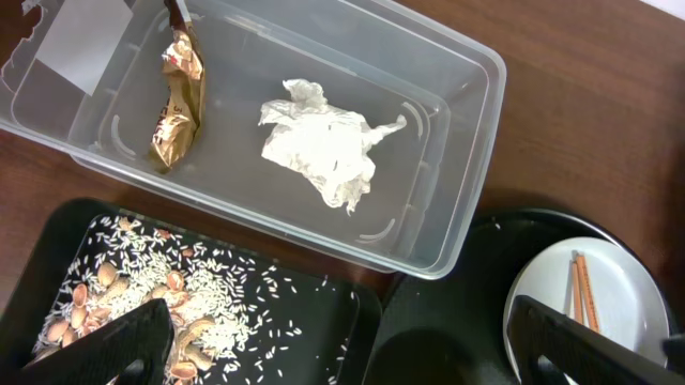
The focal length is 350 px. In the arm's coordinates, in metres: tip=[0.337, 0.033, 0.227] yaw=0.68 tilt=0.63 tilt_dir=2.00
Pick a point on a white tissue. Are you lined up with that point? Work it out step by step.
White tissue: at (320, 150)
Where the gripper would land if lowered straight down: (297, 265)
Error right in the image ≈ 0.014 m
Error up in the image ≈ 0.100 m
Image right, in the arm's axes = (cos(yaw), sin(yaw)) = (cos(0.68), sin(0.68)) = (0.778, 0.629)
Image up, in the arm's axes = (-sin(yaw), cos(yaw)) = (-0.629, 0.778)
Move = error right × image right + error up × image up = 0.014 × (0.778, 0.629) + 0.100 × (-0.629, 0.778) = (-0.052, 0.087) m
Target = tip + move = (0.337, 0.033) + (-0.052, 0.087) = (0.285, 0.120) m
Length of the move = √((-0.052)² + 0.087²) = 0.101 m
Lined up (within 0.02 m)? 0.101 ≥ 0.02, so no
